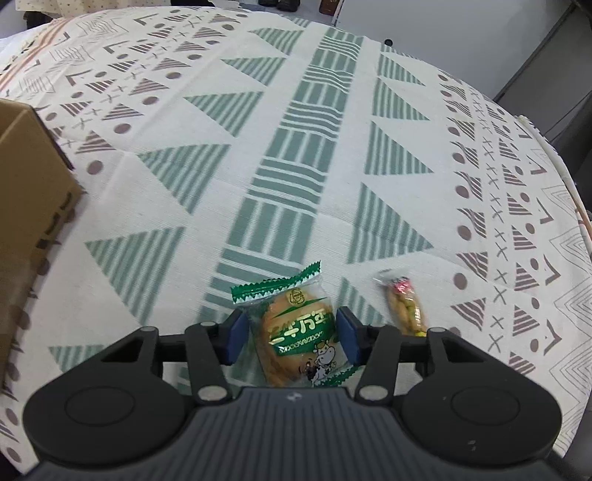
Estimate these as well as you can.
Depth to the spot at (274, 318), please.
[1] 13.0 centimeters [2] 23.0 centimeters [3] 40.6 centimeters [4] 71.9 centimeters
1
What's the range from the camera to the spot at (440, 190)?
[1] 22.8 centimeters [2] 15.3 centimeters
1
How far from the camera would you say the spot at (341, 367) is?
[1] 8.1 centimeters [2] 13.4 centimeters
2
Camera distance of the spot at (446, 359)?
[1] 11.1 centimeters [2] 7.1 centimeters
2
